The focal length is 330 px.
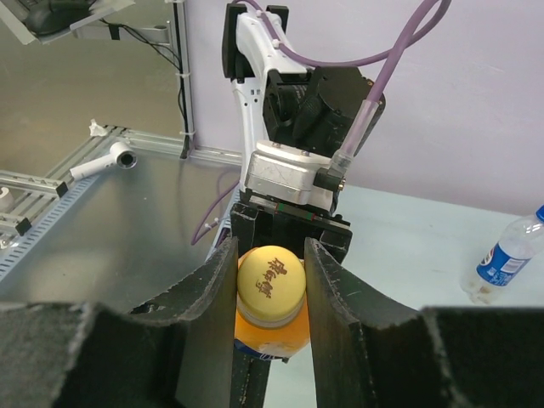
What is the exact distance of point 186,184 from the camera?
0.837m

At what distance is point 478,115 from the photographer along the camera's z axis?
772mm

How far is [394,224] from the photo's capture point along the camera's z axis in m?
0.795

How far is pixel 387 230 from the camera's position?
2.561 feet

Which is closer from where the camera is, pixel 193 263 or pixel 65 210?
pixel 193 263

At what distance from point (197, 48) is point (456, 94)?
23.98 inches

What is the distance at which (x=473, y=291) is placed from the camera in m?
0.653

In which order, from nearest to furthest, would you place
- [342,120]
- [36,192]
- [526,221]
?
1. [342,120]
2. [526,221]
3. [36,192]

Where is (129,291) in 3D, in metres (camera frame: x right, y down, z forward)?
(-0.265, 0.156, 0.599)

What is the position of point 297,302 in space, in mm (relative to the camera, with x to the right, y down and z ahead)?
(9, 38, 133)

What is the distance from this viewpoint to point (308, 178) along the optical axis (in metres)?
0.200

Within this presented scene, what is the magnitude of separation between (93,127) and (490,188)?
44.15 inches

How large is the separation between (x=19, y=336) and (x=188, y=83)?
2.846 ft

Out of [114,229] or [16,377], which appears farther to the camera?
[114,229]

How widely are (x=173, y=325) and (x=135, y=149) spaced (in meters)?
0.977

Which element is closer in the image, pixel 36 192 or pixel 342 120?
pixel 342 120

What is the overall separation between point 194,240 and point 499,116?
2.461 feet

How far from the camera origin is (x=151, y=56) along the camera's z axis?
2.608 feet

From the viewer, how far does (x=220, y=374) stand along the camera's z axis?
8.9 cm

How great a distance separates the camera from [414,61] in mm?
722

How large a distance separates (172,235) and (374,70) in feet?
1.896

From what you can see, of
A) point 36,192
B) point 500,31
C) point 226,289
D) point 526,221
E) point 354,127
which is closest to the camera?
point 226,289

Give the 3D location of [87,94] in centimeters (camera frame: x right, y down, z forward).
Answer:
(-52.6, -31.0, 91.7)
